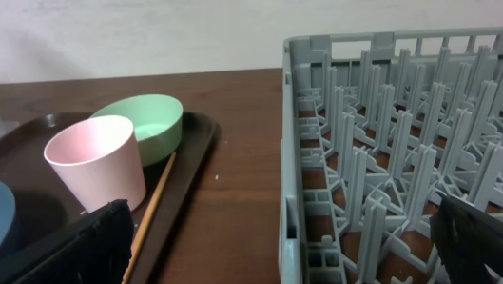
Input: How far forward, along the gripper's axis, is the mint green bowl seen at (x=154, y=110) from the tips of the jaws in centimetres? Leave out the unit.
Output: 32.3
Input: How far must I translate sideways so my jaws align with the mint green bowl in centimetres? Leave out the unit. Count left as positive.
Output: 17.6
Input: Ignoring left-right and up-down, how far ahead of the fingers along the gripper's axis is the pink cup in centimetres? Leave out the unit.
Output: 14.0
Input: The pink cup on the left side of the tool? Answer yes or no.
Output: Yes.
